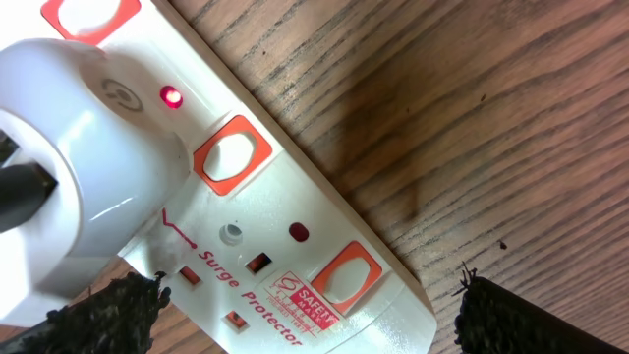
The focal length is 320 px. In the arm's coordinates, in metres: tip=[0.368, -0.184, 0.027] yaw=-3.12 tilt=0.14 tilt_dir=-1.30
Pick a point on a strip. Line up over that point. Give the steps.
Strip: pixel (294, 245)
Where the gripper would land: (312, 275)
Offset right in the picture ≈ -0.007 m
Offset up in the picture ≈ 0.010 m
Picture right, in the arm's axes = (cos(yaw), sin(yaw)) = (cos(-3.12), sin(-3.12)) = (-1.000, -0.022)
Picture up, in the arm's axes = (-sin(yaw), cos(yaw)) = (0.022, -1.000)
Move = offset right × picture right + offset up × picture up = -0.007 × (-1.000, -0.022) + 0.010 × (0.022, -1.000) = (0.007, -0.010) m
Target = tip + move = (0.368, -0.184) + (0.007, -0.010) = (0.375, -0.194) m
Length of the move = √(0.007² + (-0.010)²) = 0.012 m
Lined up before moving (within 0.02 m)? 0.012 < 0.02, so yes
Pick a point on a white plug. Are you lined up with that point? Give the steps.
White plug: pixel (80, 168)
Where the gripper would land: (312, 275)
Offset right in the picture ≈ -0.044 m
Offset up in the picture ≈ 0.044 m
Picture right, in the arm's axes = (cos(yaw), sin(yaw)) = (cos(-3.12), sin(-3.12)) = (-1.000, -0.022)
Picture up, in the arm's axes = (-sin(yaw), cos(yaw)) = (0.022, -1.000)
Move = offset right × picture right + offset up × picture up = -0.044 × (-1.000, -0.022) + 0.044 × (0.022, -1.000) = (0.045, -0.043) m
Target = tip + move = (0.368, -0.184) + (0.045, -0.043) = (0.413, -0.227) m
Length of the move = √(0.045² + (-0.043)²) = 0.062 m
Lined up (within 0.02 m)? 0.062 ≥ 0.02, so no
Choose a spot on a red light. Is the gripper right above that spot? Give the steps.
Red light: pixel (173, 96)
Where the gripper would land: (312, 275)
Offset right in the picture ≈ -0.041 m
Offset up in the picture ≈ 0.056 m
Picture right, in the arm's axes = (cos(yaw), sin(yaw)) = (cos(-3.12), sin(-3.12)) = (-1.000, -0.022)
Picture up, in the arm's axes = (-sin(yaw), cos(yaw)) = (0.022, -1.000)
Move = offset right × picture right + offset up × picture up = -0.041 × (-1.000, -0.022) + 0.056 × (0.022, -1.000) = (0.042, -0.055) m
Target = tip + move = (0.368, -0.184) + (0.042, -0.055) = (0.410, -0.239) m
Length of the move = √(0.042² + (-0.055)²) = 0.069 m
Lined up (within 0.02 m)? 0.069 ≥ 0.02, so no
